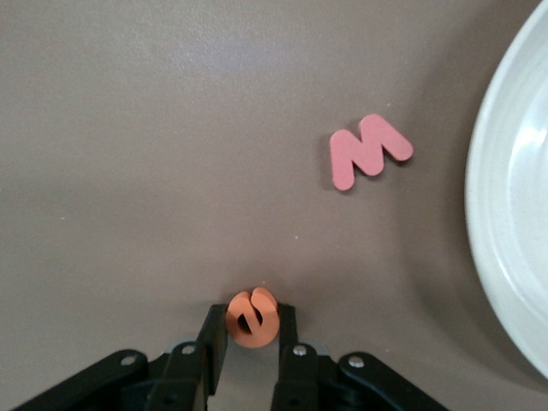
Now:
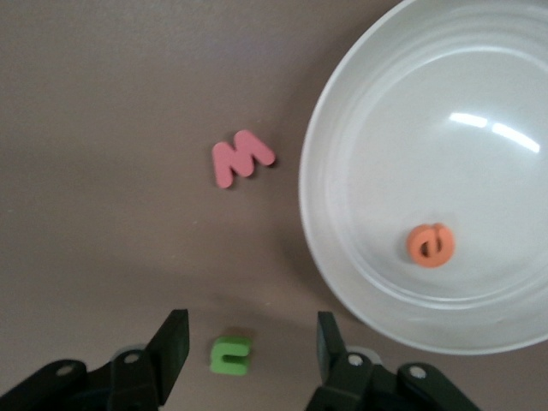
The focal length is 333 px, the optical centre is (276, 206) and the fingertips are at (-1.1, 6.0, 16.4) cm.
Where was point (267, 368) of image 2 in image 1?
out of view
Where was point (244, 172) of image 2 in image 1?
[371, 169]
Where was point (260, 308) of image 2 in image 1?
[376, 353]
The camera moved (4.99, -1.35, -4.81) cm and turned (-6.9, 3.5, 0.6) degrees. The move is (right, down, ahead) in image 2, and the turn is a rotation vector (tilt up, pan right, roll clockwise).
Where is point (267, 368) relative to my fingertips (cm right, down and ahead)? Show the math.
In image 1: out of view, so can't triangulate
Estimated depth ~ 22.2 cm
Right of the camera = (x - centre x) * depth / focal length = (267 - 276) * 22.2 / 333 = -0.6 cm
Down from the camera = (y - centre y) * depth / focal length = (368 - 206) * 22.2 / 333 = 10.8 cm
From the fingertips = (right, down, depth) - fingertips = (-0.6, 10.8, 22.2) - (-1.1, 6.0, 16.4) = (0.5, 4.8, 5.8) cm
Is that point where the fingertips would close? no
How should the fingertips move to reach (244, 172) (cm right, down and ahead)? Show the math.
In image 1: (371, 169)
Lens distortion: small
With the camera's turn undone = (371, 169) rotated by (6.9, -3.5, -0.6) degrees = (350, 128)
Parallax in x = 350 - 244 = 106 px
Pixels from centre = 350 - 276 = 74 px
Depth = (focal length * move right - pixels from centre * move ahead) / parallax = (333 * 4.99 - 74 * (-4.81)) / 106 = (1661.67 - (-355.94)) / 106 = 2017.61 / 106 = 19.0 cm
Right of the camera = (x - centre x) * depth / focal length = (244 - 276) * 19.0 / 333 = -1.8 cm
Down from the camera = (y - centre y) * depth / focal length = (172 - 206) * 19.0 / 333 = -1.9 cm
From the fingertips = (right, down, depth) - fingertips = (-1.8, -1.9, 19.0) - (-1.1, 6.0, 16.4) = (-0.7, -7.9, 2.6) cm
Is that point where the fingertips would close? no
